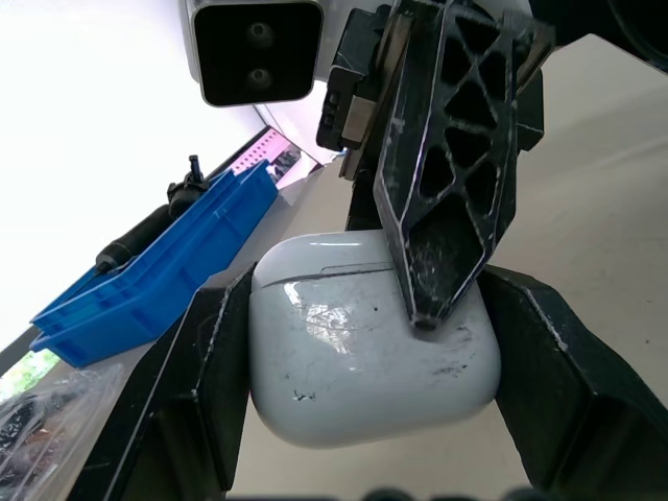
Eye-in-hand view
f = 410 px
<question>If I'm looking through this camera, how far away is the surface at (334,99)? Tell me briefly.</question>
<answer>That's 12.3 cm.</answer>
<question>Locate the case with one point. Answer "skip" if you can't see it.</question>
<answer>(365,359)</answer>
